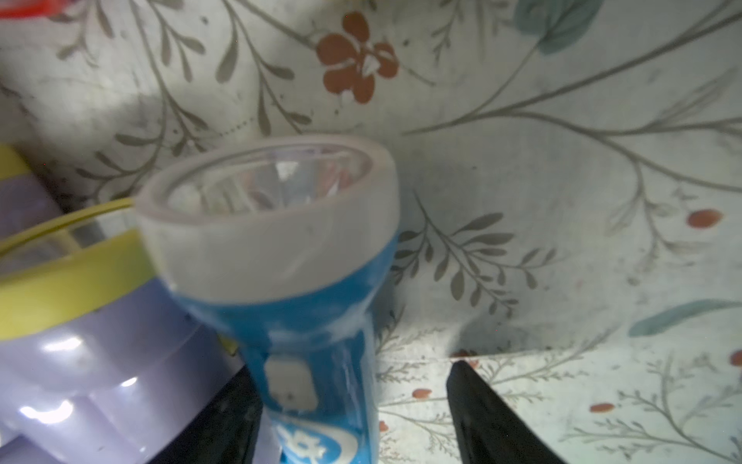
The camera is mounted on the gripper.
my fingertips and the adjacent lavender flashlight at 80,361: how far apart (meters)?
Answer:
0.077
